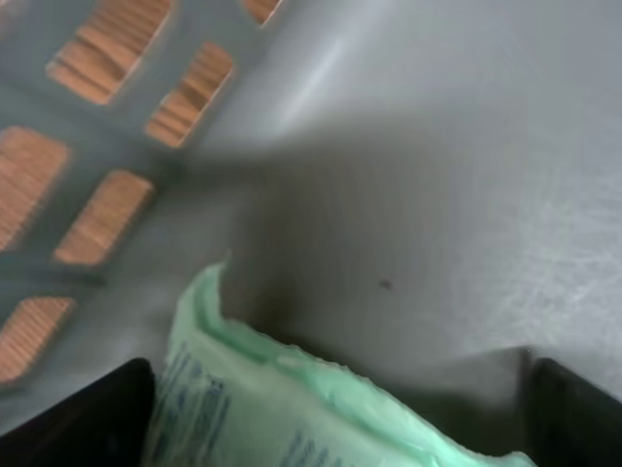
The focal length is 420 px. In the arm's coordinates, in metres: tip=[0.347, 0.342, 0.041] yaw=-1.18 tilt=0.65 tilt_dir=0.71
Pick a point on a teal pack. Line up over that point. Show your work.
Teal pack: at (262, 407)
Where the gripper would land: (333, 384)
Offset right in the image ≈ -0.011 m
Offset up in the image ≈ -0.003 m
Image right, in the arm's axes = (cos(yaw), sin(yaw)) = (cos(-1.18), sin(-1.18)) = (0.381, -0.925)
Image up, in the arm's axes = (-sin(yaw), cos(yaw)) = (0.925, 0.381)
Move = offset right × image right + offset up × image up = -0.011 × (0.381, -0.925) + (-0.003) × (0.925, 0.381) = (-0.007, 0.009) m
Goal = tip + move = (0.347, 0.342) + (-0.007, 0.009) = (0.340, 0.351) m
Distance to move = √((-0.007)² + 0.009²) = 0.011 m
Lined up to begin with (within 0.02 m)? 0.011 < 0.02, so yes
